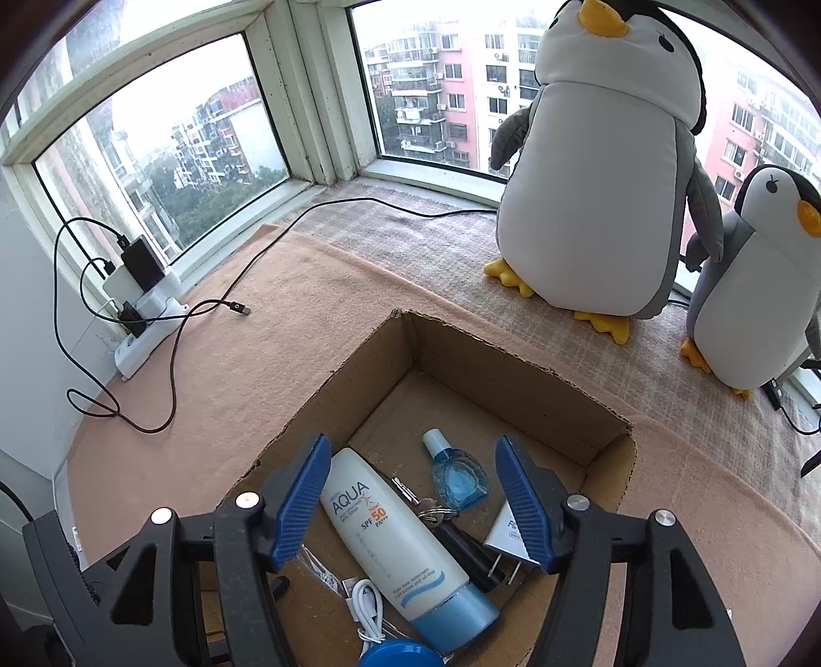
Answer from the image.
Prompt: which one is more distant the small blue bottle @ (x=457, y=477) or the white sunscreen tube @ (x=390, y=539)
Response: small blue bottle

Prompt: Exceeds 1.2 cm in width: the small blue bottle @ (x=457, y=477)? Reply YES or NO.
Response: YES

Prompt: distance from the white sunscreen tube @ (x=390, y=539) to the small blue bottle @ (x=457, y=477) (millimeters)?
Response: 53

